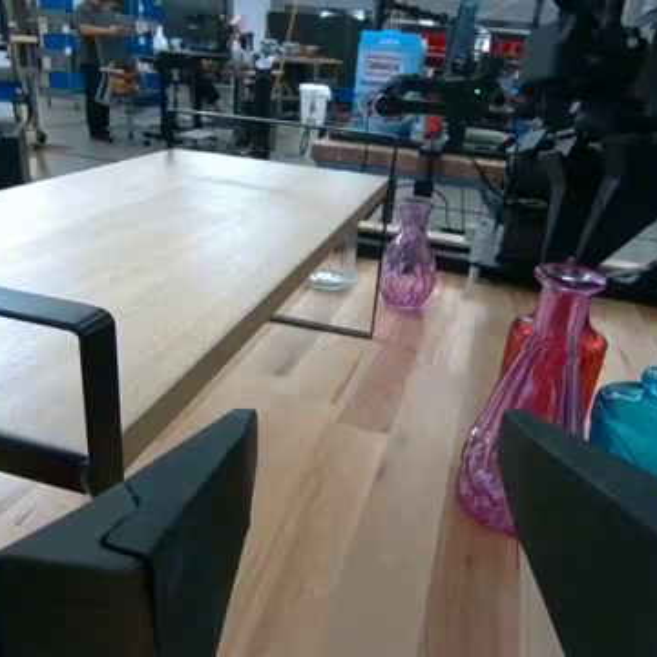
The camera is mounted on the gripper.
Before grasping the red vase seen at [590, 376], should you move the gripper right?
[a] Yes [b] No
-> a
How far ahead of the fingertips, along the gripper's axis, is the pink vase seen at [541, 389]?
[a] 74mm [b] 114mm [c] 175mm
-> c
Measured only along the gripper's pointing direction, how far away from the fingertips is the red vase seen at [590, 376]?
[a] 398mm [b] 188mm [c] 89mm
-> b
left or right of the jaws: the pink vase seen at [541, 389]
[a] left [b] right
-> b
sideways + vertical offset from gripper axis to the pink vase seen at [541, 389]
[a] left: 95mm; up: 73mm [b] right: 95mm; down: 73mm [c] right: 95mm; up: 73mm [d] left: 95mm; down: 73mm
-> b
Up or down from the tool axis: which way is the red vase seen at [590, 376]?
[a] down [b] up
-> a
